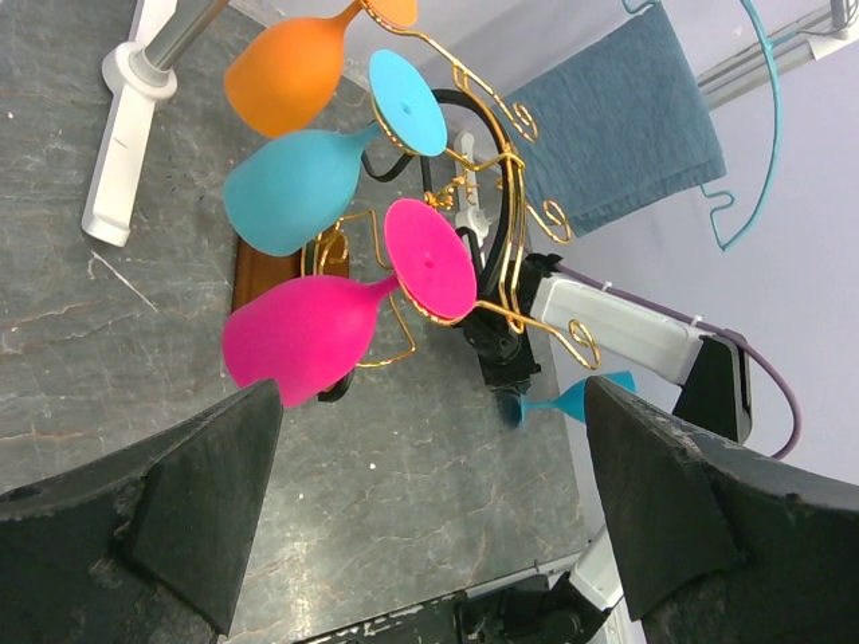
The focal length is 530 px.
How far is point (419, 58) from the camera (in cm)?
75.0
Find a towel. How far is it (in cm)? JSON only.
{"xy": [627, 133], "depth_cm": 63.2}
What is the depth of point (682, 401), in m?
0.493
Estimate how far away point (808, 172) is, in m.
0.786
